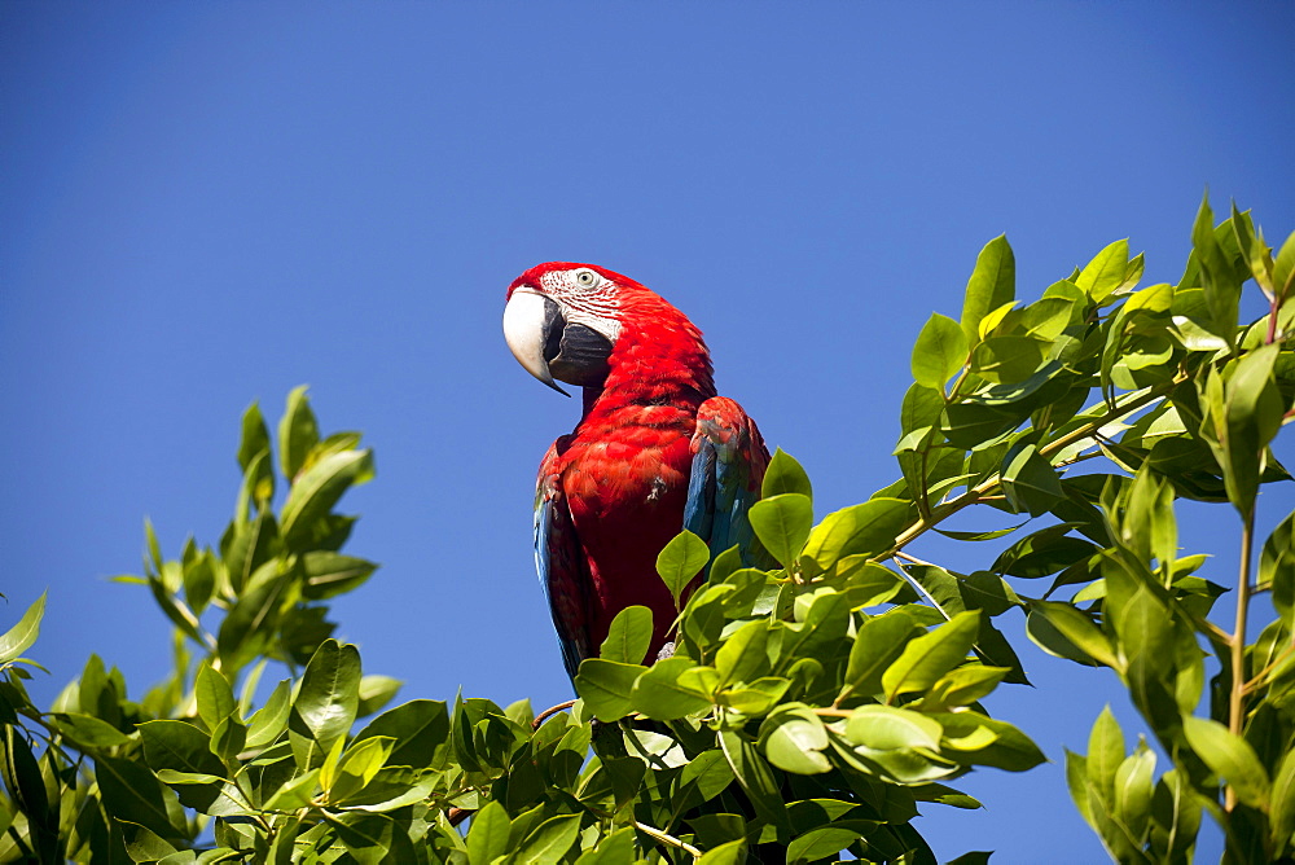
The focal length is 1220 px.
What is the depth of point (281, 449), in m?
0.647
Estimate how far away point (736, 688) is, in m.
0.606
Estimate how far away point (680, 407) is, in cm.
111.3
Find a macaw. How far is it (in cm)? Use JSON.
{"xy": [624, 448], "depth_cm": 108.4}
